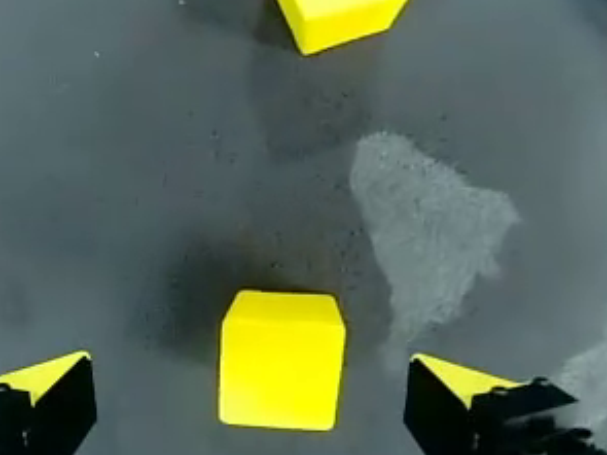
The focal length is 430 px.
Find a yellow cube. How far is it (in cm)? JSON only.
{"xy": [280, 338], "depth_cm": 10.1}
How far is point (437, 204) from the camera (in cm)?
12.6
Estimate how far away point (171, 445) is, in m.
0.137
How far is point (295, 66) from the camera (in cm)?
12.9
